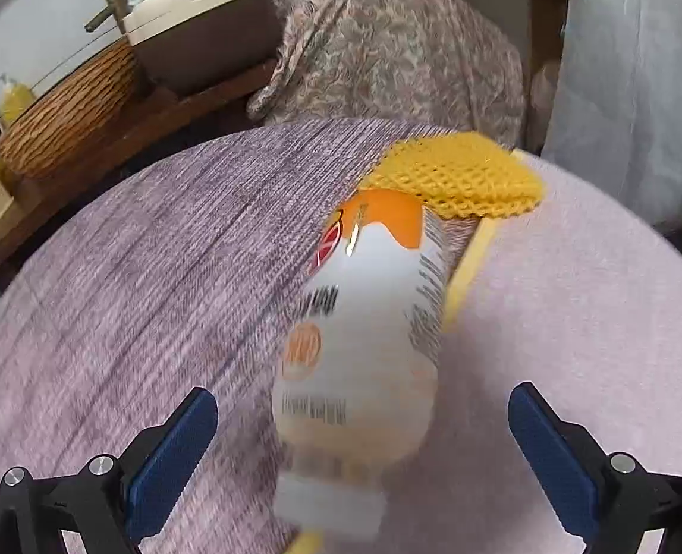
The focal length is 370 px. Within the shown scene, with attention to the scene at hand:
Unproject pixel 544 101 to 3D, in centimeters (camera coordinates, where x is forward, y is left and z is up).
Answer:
(61.5, -41.9, 37.3)

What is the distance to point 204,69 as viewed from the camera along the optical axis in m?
0.465

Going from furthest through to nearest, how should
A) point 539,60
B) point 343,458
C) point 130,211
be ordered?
point 539,60 → point 130,211 → point 343,458

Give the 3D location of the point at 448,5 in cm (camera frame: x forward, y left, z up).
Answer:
(51.9, -19.0, 50.8)

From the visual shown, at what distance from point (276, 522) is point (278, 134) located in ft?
0.986

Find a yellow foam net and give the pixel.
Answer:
(456,178)

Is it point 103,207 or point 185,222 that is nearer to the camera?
point 185,222

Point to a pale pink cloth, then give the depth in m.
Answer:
[599, 332], 0.148 m

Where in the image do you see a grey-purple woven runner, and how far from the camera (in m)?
(123, 302), 0.237 m

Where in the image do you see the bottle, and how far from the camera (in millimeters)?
(361, 337), 112 millimeters

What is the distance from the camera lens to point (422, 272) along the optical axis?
12.9 cm

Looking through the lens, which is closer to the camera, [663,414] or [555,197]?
[663,414]

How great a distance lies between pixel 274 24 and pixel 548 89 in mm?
545

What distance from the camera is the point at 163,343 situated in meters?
0.206

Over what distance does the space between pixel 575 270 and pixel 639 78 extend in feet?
1.454

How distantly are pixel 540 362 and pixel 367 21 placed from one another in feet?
1.902

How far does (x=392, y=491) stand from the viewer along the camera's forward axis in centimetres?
13.3

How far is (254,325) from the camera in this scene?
7.83 inches

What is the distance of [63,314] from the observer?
25.0cm

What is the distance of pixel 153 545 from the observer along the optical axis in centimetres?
13.2

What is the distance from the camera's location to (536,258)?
182 millimetres
